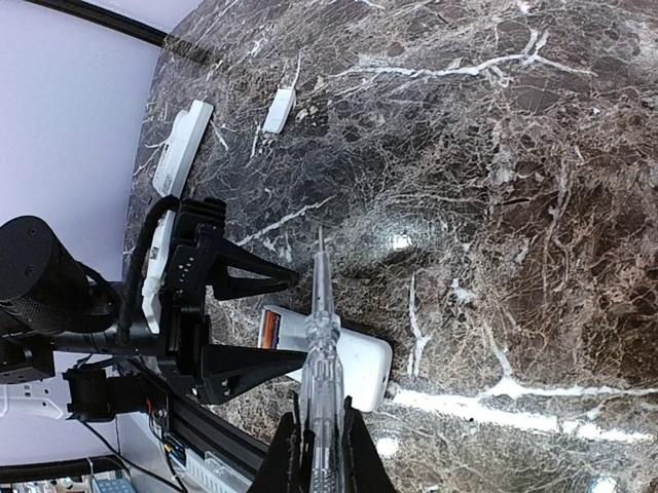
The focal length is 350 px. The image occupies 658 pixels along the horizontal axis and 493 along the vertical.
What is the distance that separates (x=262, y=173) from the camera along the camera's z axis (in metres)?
0.356

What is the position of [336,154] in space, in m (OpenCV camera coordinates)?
(0.015, -0.079, 0.293)

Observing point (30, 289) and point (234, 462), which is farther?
point (234, 462)

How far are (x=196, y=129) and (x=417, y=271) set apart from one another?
359 millimetres

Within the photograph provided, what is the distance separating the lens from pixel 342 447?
0.232 feet

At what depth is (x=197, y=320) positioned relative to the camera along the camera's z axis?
230mm

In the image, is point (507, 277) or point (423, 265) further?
point (423, 265)

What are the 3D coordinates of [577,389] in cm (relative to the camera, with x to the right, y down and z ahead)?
(14.9, 8.3, 15.4)

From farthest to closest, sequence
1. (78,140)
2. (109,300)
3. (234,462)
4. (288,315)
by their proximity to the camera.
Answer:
1. (78,140)
2. (234,462)
3. (288,315)
4. (109,300)

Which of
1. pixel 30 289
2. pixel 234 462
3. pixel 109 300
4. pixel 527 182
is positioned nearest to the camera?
pixel 30 289

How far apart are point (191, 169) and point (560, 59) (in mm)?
448

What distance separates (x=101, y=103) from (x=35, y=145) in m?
0.175

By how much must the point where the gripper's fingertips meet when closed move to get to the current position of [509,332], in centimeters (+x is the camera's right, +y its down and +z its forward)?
(11.5, 0.0, 9.4)

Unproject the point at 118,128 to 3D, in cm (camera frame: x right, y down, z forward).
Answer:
(-44.0, -25.9, 65.7)

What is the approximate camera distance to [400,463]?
221 millimetres

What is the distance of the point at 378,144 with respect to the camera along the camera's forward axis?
26.5 cm

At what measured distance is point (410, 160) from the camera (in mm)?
246

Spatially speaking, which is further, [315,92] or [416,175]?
[315,92]

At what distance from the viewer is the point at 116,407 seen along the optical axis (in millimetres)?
441

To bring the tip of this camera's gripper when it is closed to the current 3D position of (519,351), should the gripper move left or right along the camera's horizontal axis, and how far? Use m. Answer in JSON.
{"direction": "right", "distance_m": 0.120}

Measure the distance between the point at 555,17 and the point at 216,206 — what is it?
0.858 feet

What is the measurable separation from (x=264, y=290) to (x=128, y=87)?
680 mm

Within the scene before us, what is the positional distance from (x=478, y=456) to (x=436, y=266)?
0.436 ft

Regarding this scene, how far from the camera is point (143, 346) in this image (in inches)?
8.45

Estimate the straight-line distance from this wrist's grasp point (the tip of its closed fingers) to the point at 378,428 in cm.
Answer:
17.3

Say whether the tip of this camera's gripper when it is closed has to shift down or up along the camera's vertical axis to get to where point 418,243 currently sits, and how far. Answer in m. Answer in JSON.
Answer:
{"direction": "up", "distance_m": 0.054}

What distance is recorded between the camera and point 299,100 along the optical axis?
13.03 inches
